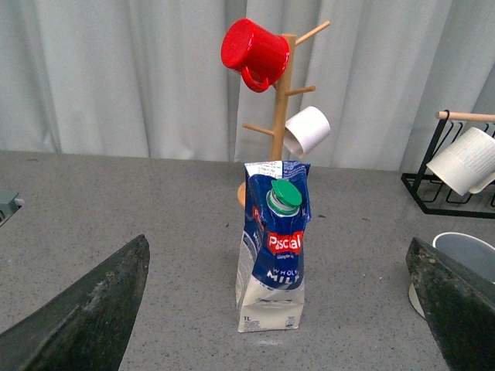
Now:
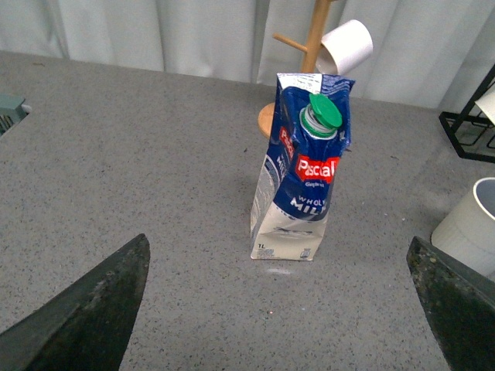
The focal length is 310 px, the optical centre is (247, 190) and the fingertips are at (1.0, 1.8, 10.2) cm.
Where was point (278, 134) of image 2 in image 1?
[252, 213]
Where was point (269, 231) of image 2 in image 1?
[252, 303]
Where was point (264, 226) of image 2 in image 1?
[246, 299]
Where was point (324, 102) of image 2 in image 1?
[285, 185]
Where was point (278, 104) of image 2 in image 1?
[248, 188]
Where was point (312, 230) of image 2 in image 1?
[291, 298]
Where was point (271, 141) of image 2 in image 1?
[247, 218]
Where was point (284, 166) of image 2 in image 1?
[259, 241]
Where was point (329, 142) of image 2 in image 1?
[294, 218]
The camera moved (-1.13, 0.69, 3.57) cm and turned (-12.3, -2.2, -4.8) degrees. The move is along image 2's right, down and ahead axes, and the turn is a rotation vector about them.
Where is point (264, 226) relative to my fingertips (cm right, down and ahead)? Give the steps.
In image 1: (246, 299)
Lens distortion: small
Without the rotation = (246, 299) rotated by (12.3, 2.2, 4.8) degrees = (252, 229)
Disparity in x = 252 - 264 = -12 px
Pixels from centre = 252 - 247 = 5 px
Depth = (focal length * move right - pixels from centre * move ahead) / disparity = (310 * (-1.13) - 5 * 3.57) / (-12) = (-350.3 - 17.85) / (-12) = -368.15 / (-12) = 30.7 cm
Right of the camera = (x - centre x) * depth / focal length = (264 - 247) * 30.7 / 310 = 1.7 cm
Down from the camera = (y - centre y) * depth / focal length = (226 - 190) * 30.7 / 310 = 3.6 cm
Offset = (right, down, depth) - fingertips = (1.7, 3.6, 30.7) - (1.0, 1.8, 10.2) = (0.7, 1.8, 20.5) cm
Would closing now pinch that exact spot? no
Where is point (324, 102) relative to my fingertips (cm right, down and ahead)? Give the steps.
In image 1: (285, 185)
Lens distortion: small
Without the rotation = (285, 185) rotated by (12.3, 2.2, 4.8) degrees = (301, 121)
Disparity in x = 301 - 324 = -23 px
Pixels from centre = 301 - 247 = 54 px
Depth = (focal length * move right - pixels from centre * move ahead) / disparity = (310 * (-1.13) - 54 * 3.57) / (-23) = (-350.3 - 192.78) / (-23) = -543.08 / (-23) = 23.6 cm
Right of the camera = (x - centre x) * depth / focal length = (324 - 247) * 23.6 / 310 = 5.9 cm
Down from the camera = (y - centre y) * depth / focal length = (102 - 190) * 23.6 / 310 = -6.7 cm
Offset = (right, down, depth) - fingertips = (5.9, -6.7, 23.6) - (1.0, 1.8, 10.2) = (4.9, -8.5, 13.4) cm
Would closing now pinch that exact spot? no
